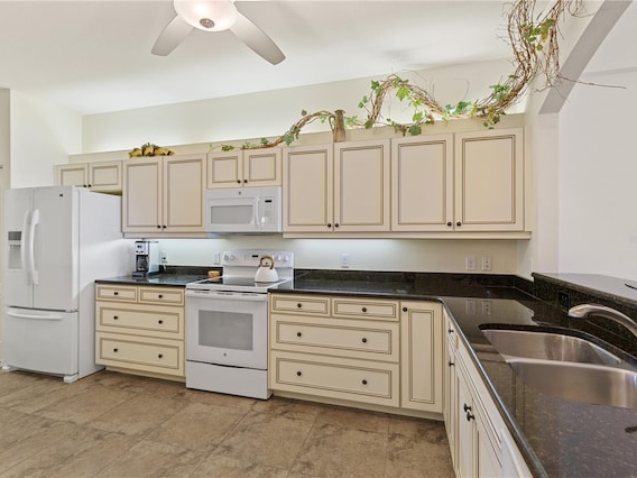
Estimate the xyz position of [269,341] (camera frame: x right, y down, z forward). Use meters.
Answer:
(-0.39, 0.82, 2.75)

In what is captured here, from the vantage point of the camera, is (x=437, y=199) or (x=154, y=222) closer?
(x=437, y=199)

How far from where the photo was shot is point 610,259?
7.69 feet

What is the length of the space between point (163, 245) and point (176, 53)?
6.38 ft

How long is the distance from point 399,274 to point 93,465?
2536 mm

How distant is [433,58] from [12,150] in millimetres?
4190

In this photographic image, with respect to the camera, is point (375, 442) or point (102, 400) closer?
point (375, 442)

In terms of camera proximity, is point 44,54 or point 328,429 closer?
point 328,429

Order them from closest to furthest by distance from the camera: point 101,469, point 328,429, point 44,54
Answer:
point 101,469, point 328,429, point 44,54

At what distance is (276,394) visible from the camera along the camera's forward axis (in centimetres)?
282

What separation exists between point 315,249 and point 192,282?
117 centimetres

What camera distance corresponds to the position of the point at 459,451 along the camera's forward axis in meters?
1.68

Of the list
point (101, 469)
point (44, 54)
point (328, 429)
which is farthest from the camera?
point (44, 54)

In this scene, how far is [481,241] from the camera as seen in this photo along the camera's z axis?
2.96 meters

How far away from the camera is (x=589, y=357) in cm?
146

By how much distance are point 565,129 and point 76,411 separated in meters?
4.05

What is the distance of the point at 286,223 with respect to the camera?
304 cm

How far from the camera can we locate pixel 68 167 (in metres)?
3.74

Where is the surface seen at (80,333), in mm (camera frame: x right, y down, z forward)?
(-2229, 886, 3187)

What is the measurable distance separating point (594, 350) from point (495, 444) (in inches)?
29.8

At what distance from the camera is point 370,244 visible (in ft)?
10.4

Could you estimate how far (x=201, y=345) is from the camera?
9.54ft

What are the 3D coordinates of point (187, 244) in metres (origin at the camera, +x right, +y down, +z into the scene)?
(-1.42, 0.06, 3.74)
